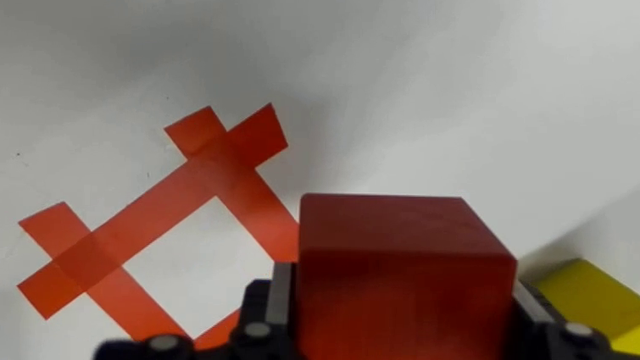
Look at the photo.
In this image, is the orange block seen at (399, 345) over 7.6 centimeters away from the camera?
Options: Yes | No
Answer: Yes
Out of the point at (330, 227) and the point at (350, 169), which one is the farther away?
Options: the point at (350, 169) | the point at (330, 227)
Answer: the point at (350, 169)
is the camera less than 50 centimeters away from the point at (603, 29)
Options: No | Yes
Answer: Yes
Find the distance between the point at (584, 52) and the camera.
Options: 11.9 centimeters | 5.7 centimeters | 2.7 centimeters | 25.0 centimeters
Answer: 25.0 centimeters
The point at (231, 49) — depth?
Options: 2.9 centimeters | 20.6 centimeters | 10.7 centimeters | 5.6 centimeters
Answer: 20.6 centimeters
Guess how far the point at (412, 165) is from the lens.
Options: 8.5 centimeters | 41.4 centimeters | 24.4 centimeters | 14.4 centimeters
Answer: 24.4 centimeters
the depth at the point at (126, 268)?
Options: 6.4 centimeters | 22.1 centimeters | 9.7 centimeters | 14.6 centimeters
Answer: 22.1 centimeters
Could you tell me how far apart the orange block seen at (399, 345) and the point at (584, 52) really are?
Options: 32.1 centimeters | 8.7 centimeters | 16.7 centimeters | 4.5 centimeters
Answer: 16.7 centimeters
